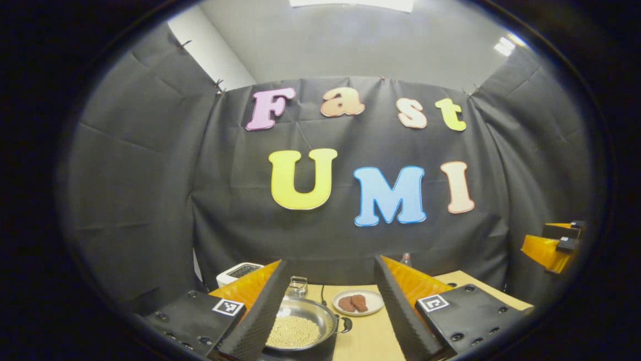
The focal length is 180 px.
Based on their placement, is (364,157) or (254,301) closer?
(254,301)

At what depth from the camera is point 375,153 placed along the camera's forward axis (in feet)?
2.754

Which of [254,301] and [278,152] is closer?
[254,301]

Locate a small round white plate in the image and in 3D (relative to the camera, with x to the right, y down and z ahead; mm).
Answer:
[358,302], at (145, 545, 522)

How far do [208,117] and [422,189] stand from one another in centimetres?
148.3

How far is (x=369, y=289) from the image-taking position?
641 mm

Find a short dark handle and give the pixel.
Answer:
(346, 325)

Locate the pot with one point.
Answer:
(301, 328)

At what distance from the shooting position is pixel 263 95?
3.470 ft

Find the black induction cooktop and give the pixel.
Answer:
(298,360)

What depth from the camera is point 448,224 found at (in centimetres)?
67.6

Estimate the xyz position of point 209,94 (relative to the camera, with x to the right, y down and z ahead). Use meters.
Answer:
(-0.904, -0.791, 1.051)

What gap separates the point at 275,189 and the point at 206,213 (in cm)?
45.6

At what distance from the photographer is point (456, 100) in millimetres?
883

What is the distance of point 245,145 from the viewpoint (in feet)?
3.051

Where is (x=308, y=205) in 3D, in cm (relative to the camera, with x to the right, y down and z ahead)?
(-5.5, 13.2, 80.5)

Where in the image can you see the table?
(367, 343)

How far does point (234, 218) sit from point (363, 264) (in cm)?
70.4

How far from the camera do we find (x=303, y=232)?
0.787 m

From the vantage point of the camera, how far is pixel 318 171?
840mm

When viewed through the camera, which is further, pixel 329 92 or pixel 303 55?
pixel 303 55

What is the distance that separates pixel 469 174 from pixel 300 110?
1075 mm
